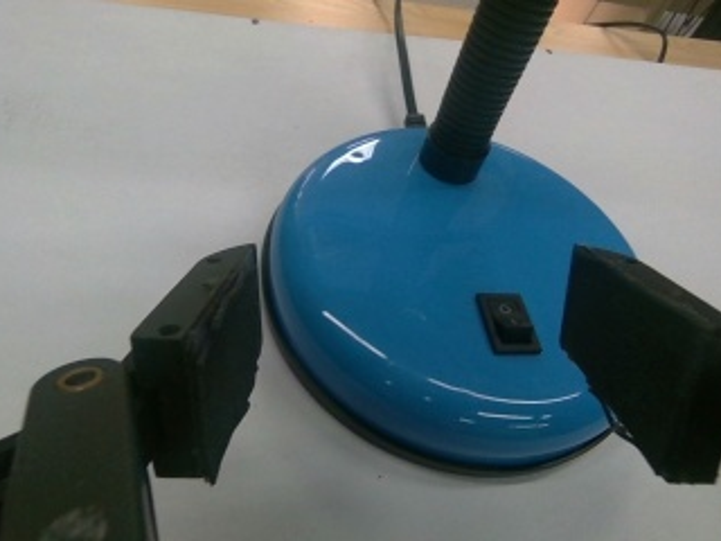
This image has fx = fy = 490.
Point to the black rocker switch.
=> column 508, row 323
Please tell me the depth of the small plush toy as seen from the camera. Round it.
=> not in the image
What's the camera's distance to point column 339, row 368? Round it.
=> about 14 centimetres
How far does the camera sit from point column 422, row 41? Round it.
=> about 31 centimetres
